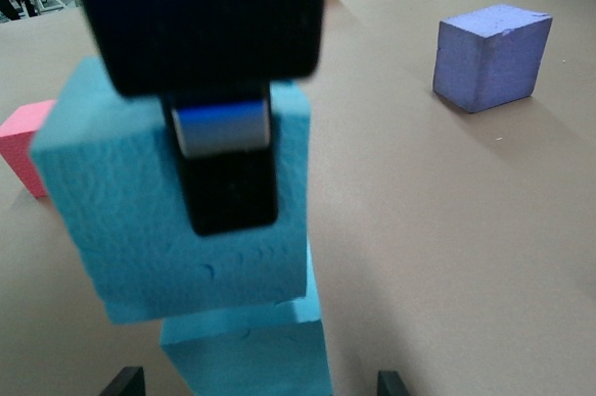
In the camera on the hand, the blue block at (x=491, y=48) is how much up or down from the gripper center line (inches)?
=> 7.3 inches up in the wrist view.
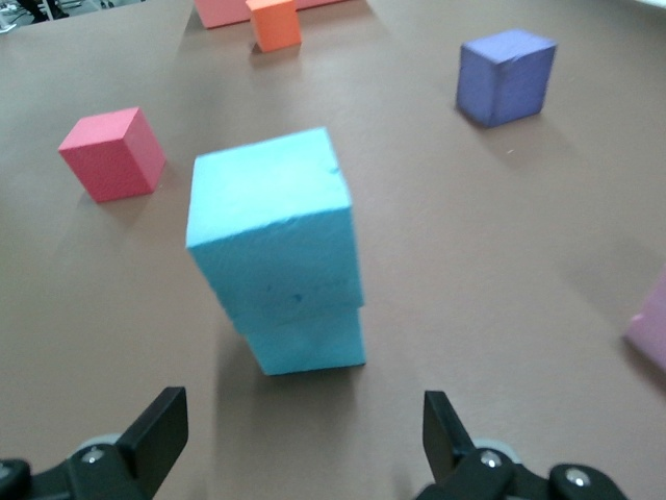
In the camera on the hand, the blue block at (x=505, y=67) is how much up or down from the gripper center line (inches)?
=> 7.7 inches up in the wrist view.
